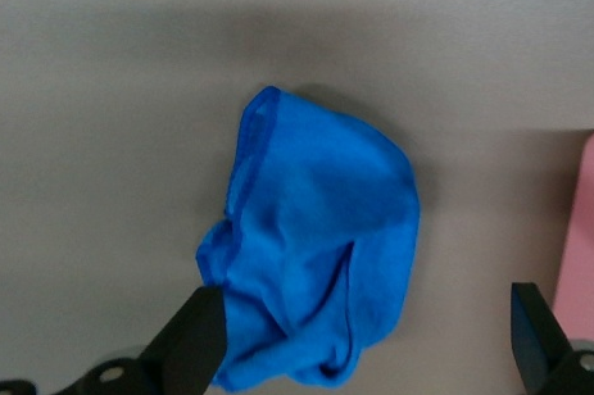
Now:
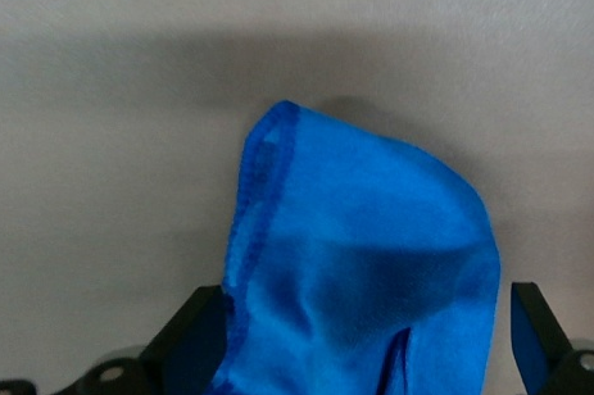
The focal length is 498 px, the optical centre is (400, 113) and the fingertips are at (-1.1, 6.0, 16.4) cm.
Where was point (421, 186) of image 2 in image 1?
[362, 148]
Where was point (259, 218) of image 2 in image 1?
[251, 166]
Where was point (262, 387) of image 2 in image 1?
[250, 283]
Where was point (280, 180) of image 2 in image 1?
[266, 140]
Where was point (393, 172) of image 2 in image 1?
[344, 138]
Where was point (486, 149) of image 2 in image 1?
[414, 124]
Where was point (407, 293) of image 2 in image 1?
[350, 220]
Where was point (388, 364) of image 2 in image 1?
[337, 270]
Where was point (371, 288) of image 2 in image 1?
[325, 216]
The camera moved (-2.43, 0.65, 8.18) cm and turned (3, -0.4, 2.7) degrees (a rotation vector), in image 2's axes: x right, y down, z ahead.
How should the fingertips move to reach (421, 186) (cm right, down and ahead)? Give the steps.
In image 1: (362, 148)
Lens distortion: small
Without the rotation = (362, 148) rotated by (-3, 0.4, -2.7) degrees = (368, 176)
Shift in x = 368 - 421 = -53 px
Pixels from centre = 368 - 400 = -32 px
Depth = (focal length * move right - pixels from centre * move ahead) / shift = (498 * (-2.43) - (-32) * 8.18) / (-53) = (-1210.14 - (-261.76)) / (-53) = -948.38 / (-53) = 17.9 cm
Right of the camera = (x - centre x) * depth / focal length = (421 - 400) * 17.9 / 498 = 0.8 cm
Down from the camera = (y - centre y) * depth / focal length = (186 - 113) * 17.9 / 498 = 2.6 cm
Offset = (right, down, depth) - fingertips = (0.8, 2.6, 17.9) - (-1.1, 6.0, 16.4) = (1.9, -3.4, 1.5) cm
Between the fingers? no
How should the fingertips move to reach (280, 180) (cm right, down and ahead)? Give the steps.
In image 1: (266, 140)
Lens distortion: small
Without the rotation = (266, 140) rotated by (-3, 0.4, -2.7) degrees = (271, 172)
Shift in x = 271 - 280 = -9 px, too small to triangulate
Depth ≈ 17.9 cm
Right of the camera = (x - centre x) * depth / focal length = (280 - 400) * 17.9 / 498 = -4.3 cm
Down from the camera = (y - centre y) * depth / focal length = (180 - 113) * 17.9 / 498 = 2.4 cm
Offset = (right, down, depth) - fingertips = (-4.3, 2.4, 17.9) - (-1.1, 6.0, 16.4) = (-3.2, -3.6, 1.5) cm
Between the fingers? no
